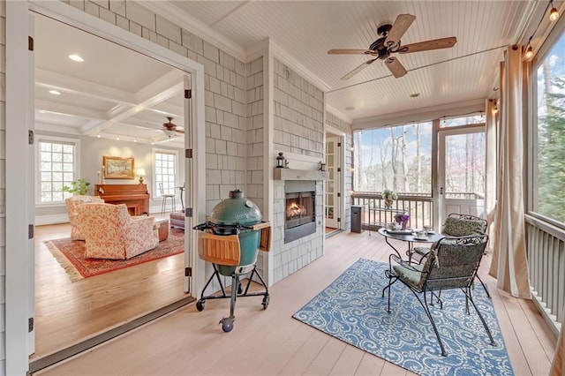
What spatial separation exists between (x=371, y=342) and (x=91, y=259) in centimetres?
421

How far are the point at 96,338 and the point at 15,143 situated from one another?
1580 mm

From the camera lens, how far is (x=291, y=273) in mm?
3311

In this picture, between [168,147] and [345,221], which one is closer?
[345,221]

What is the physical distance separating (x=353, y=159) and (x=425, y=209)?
2108 millimetres

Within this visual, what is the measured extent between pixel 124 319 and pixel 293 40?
3483mm

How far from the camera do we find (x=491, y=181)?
3.90m

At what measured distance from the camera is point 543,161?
2.38 metres

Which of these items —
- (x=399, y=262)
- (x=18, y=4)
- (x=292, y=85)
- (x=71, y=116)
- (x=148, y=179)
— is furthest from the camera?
(x=148, y=179)

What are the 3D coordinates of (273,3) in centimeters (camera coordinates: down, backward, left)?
(-178, -224, 9)

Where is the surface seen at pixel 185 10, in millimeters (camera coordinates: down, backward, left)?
(-1762, -2303, 958)

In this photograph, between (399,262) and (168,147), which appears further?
(168,147)

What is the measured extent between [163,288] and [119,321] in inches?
27.5

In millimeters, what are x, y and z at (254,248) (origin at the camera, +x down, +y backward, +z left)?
(591, -2271, 272)

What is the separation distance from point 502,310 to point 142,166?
981cm

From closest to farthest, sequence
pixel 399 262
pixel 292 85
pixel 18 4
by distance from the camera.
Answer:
pixel 18 4 < pixel 399 262 < pixel 292 85

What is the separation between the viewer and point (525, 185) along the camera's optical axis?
263 cm

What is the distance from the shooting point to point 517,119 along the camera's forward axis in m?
2.57

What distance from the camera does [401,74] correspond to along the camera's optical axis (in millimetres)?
2867

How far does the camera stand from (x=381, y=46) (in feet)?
8.01

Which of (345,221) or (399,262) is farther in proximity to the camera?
(345,221)

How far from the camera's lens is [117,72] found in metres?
3.60

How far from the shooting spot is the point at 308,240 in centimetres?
373
